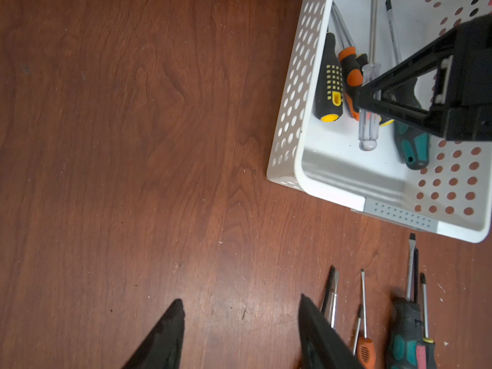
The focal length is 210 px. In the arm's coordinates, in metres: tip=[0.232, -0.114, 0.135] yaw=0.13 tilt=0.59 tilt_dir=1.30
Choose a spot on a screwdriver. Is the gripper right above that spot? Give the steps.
Screwdriver: at (430, 355)
Where the gripper would land: (209, 245)
Gap right in the image ≈ 0.270 m
Gap up in the image ≈ -0.134 m
Image right, in the arm's axes = (cos(yaw), sin(yaw)) = (cos(0.13), sin(0.13)) = (0.992, 0.130)
Image up, in the arm's axes = (-sin(yaw), cos(yaw)) = (-0.130, 0.992)
Move = gap right · image right + gap up · image up = 0.270 · (0.992, 0.130) + (-0.134) · (-0.130, 0.992) = (0.285, -0.098) m
Target = tip + move = (0.232, -0.114) + (0.285, -0.098) = (0.517, -0.212) m
Length of the move = √(0.285² + (-0.098)²) = 0.301 m
Lined up (within 0.02 m)? 0.301 ≥ 0.02, so no
